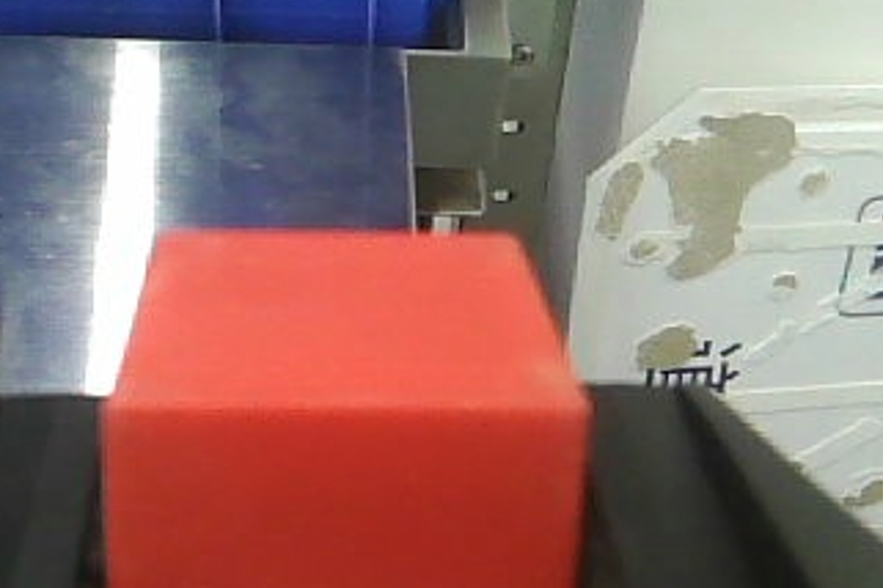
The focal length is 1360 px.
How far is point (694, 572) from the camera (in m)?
0.086
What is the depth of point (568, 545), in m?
0.090
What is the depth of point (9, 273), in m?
0.443
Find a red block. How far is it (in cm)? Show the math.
Pixel: (347, 427)
Endpoints: (105, 516), (579, 516)
Size in the image = 579 - 105 = 474 px
Actual size ≈ 3.1 cm
Depth = focal length · actual size / size in the image = 1360 · 3.1 / 474 = 8.9 cm
